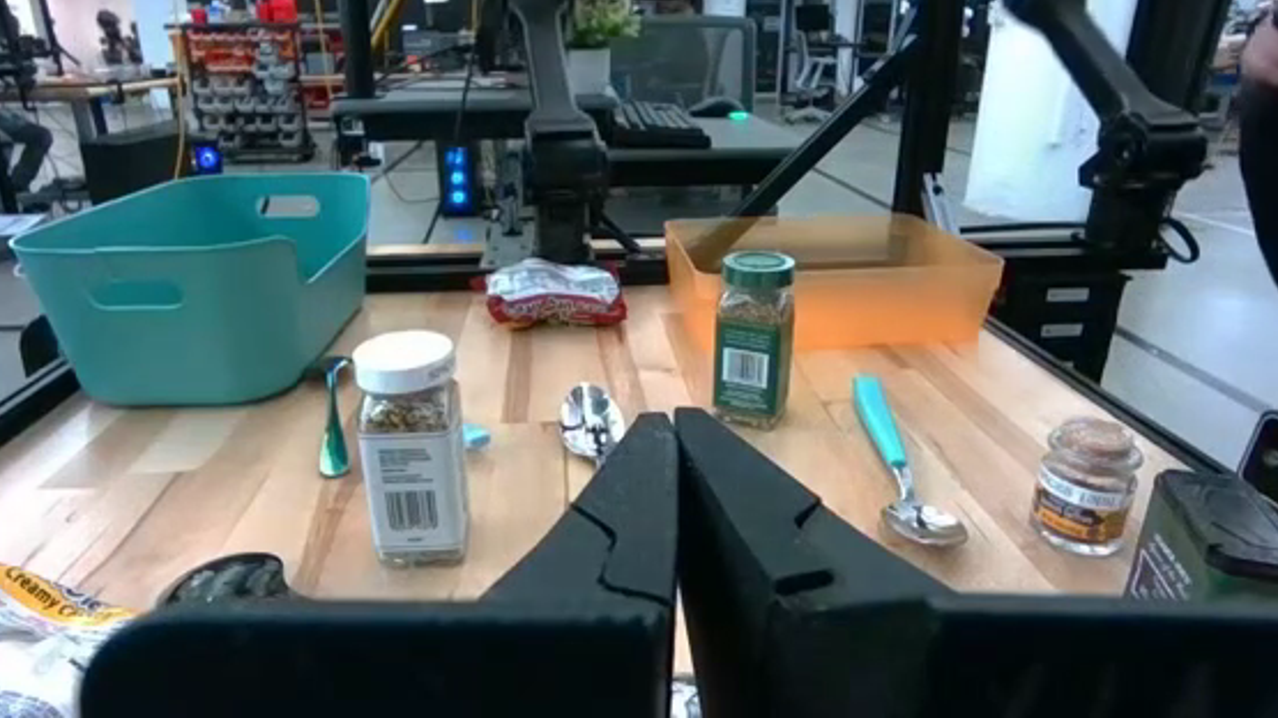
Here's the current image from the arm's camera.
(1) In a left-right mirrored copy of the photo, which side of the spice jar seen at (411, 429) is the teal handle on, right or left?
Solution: left
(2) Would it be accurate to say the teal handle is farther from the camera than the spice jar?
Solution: yes
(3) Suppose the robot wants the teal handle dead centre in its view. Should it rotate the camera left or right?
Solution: right
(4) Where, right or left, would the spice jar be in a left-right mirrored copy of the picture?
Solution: right
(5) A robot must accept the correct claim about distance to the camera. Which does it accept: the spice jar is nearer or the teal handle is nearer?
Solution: the spice jar is nearer
